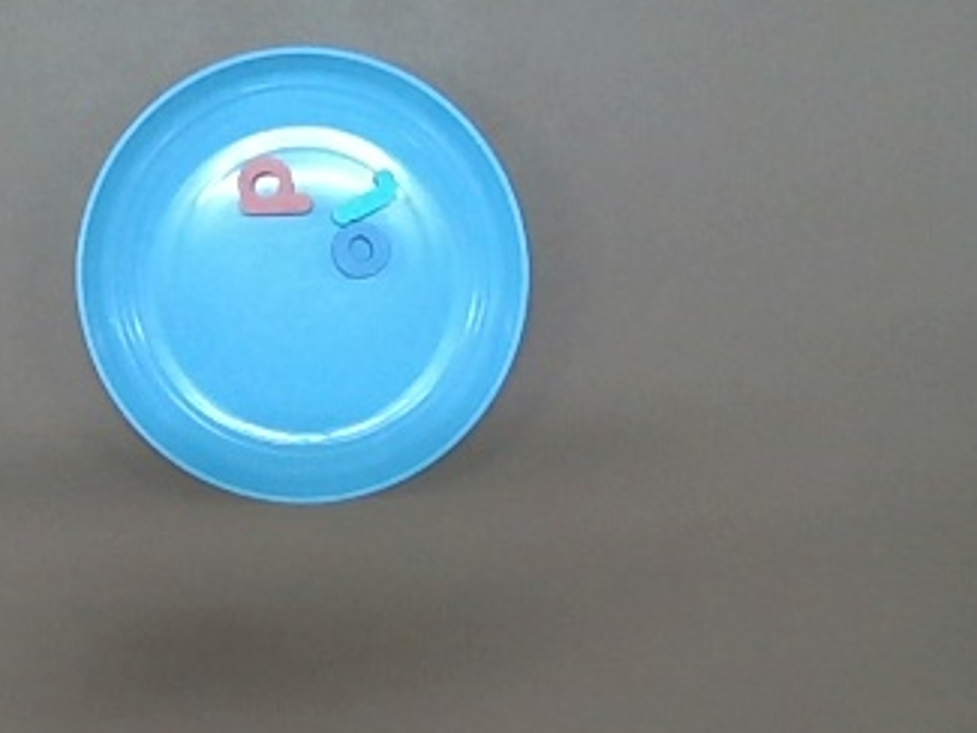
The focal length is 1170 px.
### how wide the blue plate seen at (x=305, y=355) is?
19.7 centimeters

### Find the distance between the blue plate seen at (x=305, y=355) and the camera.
53.5 centimeters

